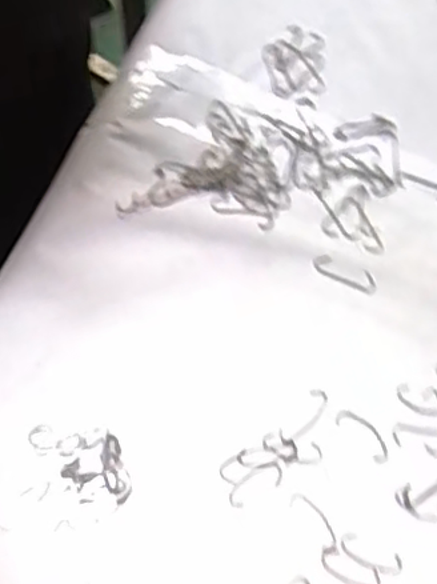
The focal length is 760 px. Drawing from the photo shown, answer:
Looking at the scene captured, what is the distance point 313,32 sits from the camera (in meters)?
0.589

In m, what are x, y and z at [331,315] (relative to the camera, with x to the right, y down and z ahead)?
(0.073, 0.016, 0.501)

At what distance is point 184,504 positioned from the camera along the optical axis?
0.442m

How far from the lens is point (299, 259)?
0.512 meters

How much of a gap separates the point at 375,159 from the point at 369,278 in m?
0.090

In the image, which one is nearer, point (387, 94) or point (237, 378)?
point (237, 378)

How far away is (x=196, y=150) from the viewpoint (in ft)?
1.760

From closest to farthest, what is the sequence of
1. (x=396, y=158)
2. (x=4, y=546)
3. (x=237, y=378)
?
(x=4, y=546)
(x=237, y=378)
(x=396, y=158)

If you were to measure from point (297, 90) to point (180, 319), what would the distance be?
0.652 ft

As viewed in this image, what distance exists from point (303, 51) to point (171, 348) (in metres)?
0.252

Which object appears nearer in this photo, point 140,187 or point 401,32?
point 140,187

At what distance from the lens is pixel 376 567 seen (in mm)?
438

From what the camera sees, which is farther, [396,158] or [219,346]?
[396,158]

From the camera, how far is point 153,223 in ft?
1.673

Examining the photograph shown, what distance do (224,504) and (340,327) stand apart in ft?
0.456

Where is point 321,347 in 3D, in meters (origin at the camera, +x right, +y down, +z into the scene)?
(0.066, 0.036, 0.490)

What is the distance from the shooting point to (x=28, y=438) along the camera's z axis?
44.6 centimetres

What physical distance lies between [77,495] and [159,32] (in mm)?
341

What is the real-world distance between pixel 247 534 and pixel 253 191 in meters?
0.230

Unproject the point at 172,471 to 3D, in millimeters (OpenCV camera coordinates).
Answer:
(-28, 108, 449)

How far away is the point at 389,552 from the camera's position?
44.2 centimetres

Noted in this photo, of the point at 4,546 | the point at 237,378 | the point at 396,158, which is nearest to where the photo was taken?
the point at 4,546

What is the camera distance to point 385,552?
1.452 ft
